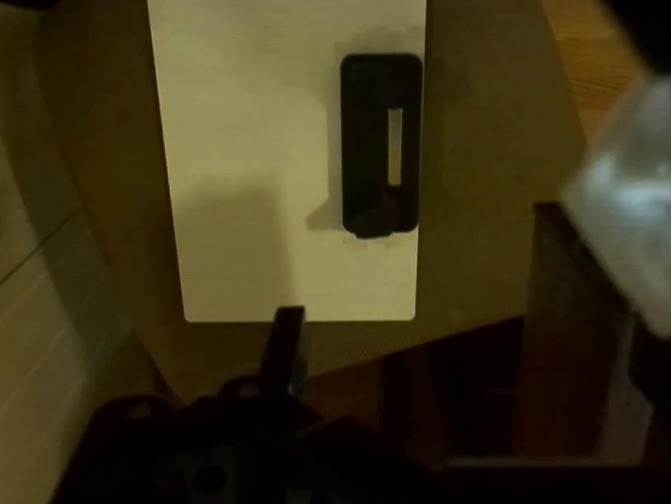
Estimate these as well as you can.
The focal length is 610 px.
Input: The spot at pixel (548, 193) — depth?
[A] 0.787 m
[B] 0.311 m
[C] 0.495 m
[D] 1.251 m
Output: C
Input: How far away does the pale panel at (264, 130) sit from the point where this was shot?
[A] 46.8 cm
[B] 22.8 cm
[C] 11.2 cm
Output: A
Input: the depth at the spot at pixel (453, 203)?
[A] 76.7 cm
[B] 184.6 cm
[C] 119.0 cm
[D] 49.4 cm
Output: D
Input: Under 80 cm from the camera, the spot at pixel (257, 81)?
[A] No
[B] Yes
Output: B
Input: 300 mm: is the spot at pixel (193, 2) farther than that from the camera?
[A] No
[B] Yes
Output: B
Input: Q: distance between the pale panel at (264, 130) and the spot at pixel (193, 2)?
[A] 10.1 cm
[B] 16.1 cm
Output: A
